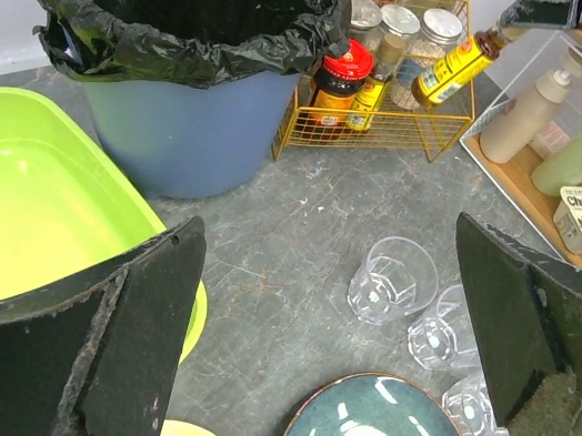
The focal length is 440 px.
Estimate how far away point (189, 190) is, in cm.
49.4
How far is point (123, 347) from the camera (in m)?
0.093
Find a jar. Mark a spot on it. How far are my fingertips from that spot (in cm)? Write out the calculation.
Where the fingertips would meet: pixel (328, 227), depth: about 14.9 cm
Jar: pixel (340, 78), depth: about 48.7 cm
Ahead = object depth - fingertip depth = 48.7 - 14.9 = 33.8 cm
Right of the fingertips: about 0.8 cm
Down from the fingertips: about -12.3 cm
Straight-line distance = sqrt(ahead^2 + right^2 + down^2) = sqrt(33.8^2 + 0.8^2 + (-12.3)^2) = 36.0 cm
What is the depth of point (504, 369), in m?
0.106
